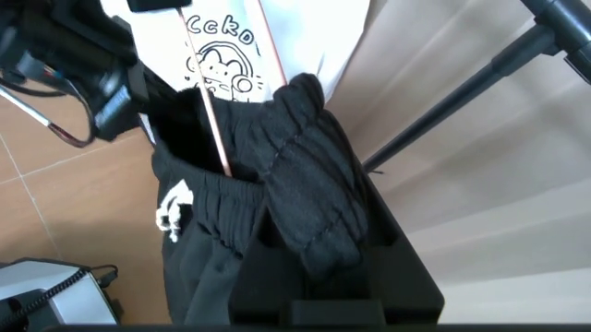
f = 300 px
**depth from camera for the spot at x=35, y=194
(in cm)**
Maybe 107.9 centimeters.

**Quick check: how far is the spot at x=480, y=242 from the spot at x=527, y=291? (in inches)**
Roughly 5.4 inches in a straight line.

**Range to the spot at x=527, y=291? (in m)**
Depth: 0.642 meters.

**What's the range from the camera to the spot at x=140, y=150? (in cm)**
It's roughly 125.5 centimeters from the lens.

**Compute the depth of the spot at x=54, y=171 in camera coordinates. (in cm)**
112.8 centimeters from the camera.

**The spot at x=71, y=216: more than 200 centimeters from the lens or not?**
no

